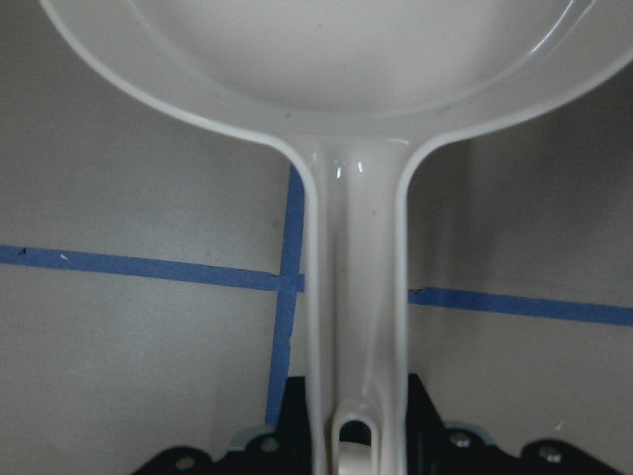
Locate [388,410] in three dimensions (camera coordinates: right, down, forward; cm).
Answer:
(2.1, 5.1, 13.7)

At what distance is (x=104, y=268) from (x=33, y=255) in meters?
0.04

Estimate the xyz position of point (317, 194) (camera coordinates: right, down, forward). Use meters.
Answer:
(0.000, -0.014, 0.146)

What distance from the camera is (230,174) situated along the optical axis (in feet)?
0.74

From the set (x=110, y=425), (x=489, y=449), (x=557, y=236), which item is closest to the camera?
(x=489, y=449)

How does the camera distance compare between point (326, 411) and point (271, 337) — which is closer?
point (326, 411)

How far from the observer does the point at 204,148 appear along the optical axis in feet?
0.73

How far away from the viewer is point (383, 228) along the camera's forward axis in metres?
0.14

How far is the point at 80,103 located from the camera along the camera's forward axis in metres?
0.22

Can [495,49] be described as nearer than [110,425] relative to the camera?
Yes

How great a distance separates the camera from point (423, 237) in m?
0.23

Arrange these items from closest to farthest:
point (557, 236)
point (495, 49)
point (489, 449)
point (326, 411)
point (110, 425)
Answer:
point (489, 449), point (326, 411), point (495, 49), point (557, 236), point (110, 425)

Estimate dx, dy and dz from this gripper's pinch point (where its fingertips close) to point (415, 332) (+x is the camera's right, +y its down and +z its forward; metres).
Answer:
(0.039, -0.009, 0.080)

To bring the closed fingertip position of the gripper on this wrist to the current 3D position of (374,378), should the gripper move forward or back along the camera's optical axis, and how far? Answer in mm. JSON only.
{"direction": "back", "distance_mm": 21}

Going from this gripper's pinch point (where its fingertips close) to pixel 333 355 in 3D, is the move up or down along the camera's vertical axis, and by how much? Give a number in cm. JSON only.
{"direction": "up", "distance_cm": 2.2}

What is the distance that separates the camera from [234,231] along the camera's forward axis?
0.760 ft

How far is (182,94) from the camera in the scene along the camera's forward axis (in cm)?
17.7

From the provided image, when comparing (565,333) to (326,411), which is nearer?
(326,411)

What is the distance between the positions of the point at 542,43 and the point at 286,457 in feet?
0.59

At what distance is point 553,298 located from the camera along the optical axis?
0.772 ft

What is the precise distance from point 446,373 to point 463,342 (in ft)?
0.06

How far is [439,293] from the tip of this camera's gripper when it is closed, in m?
0.10

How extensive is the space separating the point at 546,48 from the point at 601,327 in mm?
145

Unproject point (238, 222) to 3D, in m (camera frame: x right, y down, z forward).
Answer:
(-0.040, -0.009, 0.231)

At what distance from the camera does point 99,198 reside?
9.04 inches

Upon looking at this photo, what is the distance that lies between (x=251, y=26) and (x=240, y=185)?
0.238 ft

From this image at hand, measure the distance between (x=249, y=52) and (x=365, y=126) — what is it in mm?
60
